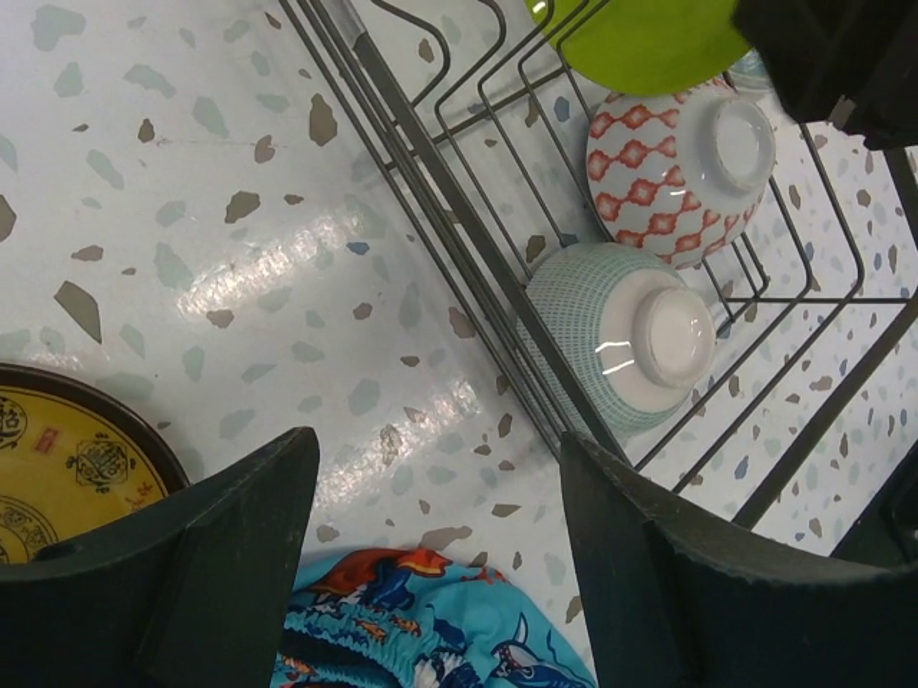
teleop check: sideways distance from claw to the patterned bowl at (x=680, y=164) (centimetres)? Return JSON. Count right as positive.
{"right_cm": 11.8}

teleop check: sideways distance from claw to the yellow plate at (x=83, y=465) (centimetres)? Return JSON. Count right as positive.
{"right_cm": -14.6}

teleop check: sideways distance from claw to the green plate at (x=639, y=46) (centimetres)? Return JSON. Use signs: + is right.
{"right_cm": 10.0}

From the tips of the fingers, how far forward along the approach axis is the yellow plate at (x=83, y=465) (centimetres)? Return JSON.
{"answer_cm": 3.4}

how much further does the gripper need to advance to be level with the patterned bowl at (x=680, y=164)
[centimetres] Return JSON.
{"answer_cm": 18.0}

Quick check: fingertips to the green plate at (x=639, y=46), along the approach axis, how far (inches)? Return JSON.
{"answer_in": 9.1}

